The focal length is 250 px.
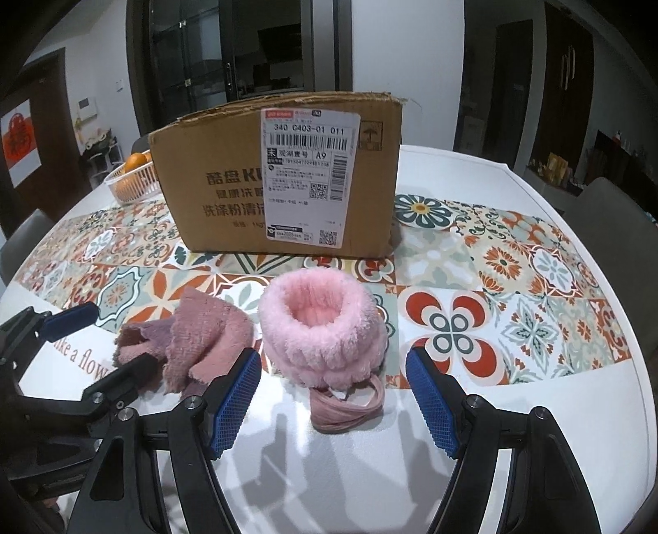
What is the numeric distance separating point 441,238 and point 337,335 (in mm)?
216

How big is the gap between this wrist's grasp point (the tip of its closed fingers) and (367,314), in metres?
0.03

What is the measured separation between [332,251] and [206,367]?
0.510 feet

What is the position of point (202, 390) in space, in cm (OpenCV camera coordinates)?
(-9.1, 7.6, 15.0)

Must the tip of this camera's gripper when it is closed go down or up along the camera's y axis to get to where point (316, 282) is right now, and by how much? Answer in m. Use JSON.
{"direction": "up", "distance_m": 0.037}

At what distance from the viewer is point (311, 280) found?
158mm

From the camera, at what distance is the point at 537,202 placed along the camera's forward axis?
1.225ft

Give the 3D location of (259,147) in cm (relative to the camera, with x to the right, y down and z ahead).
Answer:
(-5.7, -10.7, 17.4)

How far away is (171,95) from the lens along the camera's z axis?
1.15m

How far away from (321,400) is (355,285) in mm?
72

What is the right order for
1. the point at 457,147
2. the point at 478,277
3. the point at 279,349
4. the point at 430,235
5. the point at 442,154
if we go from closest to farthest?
1. the point at 279,349
2. the point at 478,277
3. the point at 430,235
4. the point at 442,154
5. the point at 457,147

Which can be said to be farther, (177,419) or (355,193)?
(355,193)

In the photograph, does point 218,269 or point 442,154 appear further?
point 442,154

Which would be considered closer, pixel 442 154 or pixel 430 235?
pixel 430 235

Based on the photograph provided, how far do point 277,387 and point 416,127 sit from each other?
4.754 feet

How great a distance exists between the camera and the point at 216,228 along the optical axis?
239 millimetres

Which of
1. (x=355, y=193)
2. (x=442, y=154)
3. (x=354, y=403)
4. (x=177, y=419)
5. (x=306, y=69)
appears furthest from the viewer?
(x=306, y=69)

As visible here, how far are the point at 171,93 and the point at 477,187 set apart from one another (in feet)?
6.52

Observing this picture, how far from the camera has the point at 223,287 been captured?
0.23 m

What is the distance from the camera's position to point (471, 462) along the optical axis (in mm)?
49

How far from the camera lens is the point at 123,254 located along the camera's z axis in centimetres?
28.3

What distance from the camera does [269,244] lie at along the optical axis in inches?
9.76

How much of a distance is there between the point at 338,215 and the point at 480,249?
0.593ft

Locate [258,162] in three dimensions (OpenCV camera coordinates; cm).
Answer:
(-6.0, -9.8, 18.4)

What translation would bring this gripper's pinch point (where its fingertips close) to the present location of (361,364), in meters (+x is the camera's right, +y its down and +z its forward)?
(0.015, 0.008, 0.004)

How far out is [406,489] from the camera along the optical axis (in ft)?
0.36

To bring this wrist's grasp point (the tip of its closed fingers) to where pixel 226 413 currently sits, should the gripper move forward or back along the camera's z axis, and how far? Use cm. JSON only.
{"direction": "back", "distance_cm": 5.4}
